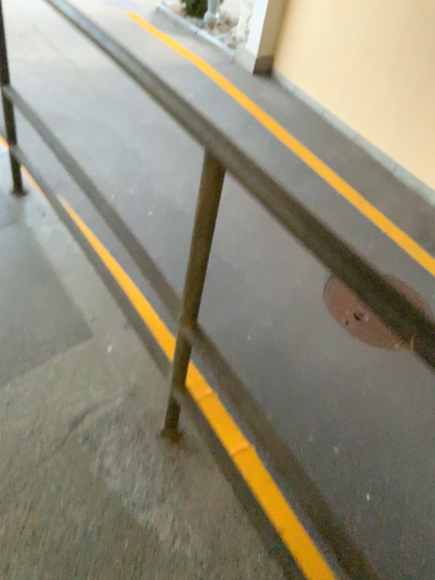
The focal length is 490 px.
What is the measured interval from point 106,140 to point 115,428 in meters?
3.81

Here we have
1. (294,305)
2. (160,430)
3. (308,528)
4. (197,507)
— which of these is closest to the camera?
(197,507)

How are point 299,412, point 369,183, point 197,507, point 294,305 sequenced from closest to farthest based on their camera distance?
point 197,507 < point 299,412 < point 294,305 < point 369,183

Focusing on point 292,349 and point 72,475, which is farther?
point 292,349

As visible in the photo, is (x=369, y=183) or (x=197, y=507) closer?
(x=197, y=507)

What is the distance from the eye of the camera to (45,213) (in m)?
2.14

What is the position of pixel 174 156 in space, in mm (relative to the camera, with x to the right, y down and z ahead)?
(-395, -1193, 4559)

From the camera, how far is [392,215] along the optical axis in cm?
440

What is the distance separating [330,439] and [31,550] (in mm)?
1773

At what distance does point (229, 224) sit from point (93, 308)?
244 centimetres

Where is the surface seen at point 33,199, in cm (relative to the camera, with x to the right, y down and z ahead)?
(-82, -38, 220)

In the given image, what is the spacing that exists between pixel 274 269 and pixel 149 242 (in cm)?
92

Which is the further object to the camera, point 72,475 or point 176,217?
point 176,217

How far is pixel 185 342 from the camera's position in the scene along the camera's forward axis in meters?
1.10

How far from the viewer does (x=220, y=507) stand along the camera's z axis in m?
1.31

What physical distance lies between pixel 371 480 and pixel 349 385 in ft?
1.90

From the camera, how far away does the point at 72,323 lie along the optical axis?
169 centimetres

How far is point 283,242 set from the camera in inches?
151

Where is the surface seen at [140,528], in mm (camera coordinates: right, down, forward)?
(-193, 619, 1237)

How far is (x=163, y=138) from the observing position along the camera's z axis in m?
4.89

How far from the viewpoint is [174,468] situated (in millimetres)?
1373

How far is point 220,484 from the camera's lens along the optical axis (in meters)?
1.35

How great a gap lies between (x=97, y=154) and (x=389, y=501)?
3.58 meters
